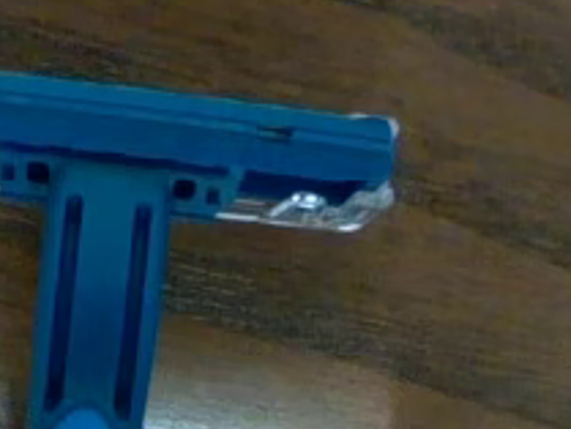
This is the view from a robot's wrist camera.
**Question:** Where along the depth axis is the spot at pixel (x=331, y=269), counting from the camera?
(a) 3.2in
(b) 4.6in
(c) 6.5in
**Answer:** (a)

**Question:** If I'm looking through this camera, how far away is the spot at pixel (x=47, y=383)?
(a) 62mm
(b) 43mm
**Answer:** (a)

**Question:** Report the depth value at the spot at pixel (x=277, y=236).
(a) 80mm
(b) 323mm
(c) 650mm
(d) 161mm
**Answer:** (a)

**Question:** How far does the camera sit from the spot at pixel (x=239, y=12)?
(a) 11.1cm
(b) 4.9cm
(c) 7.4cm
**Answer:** (c)

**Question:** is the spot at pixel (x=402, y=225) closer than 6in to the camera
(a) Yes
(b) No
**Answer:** (a)

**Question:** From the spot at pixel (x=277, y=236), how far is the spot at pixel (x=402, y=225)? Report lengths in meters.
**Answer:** 0.011m

